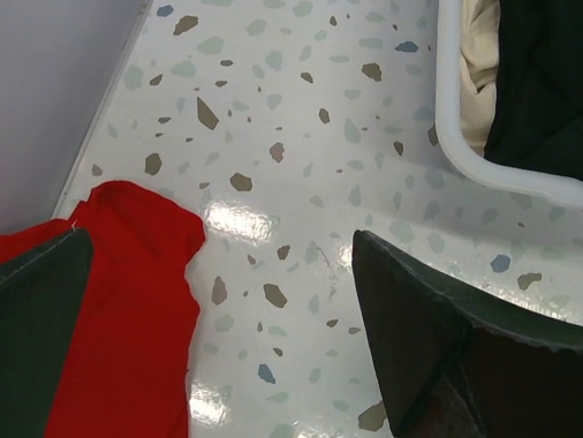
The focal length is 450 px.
Robot self-check: advance 180 mm in gripper direction; still short of the black cloth at pixel (549,127)? True or false? False
Measure how far the white basket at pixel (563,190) is from the gripper's fingertips. In millimeters, please. It measures 207 mm.
Lateral offset, tool tip to the black cloth at pixel (549,127)? In millimeters, please. Probably 183 mm to the right.
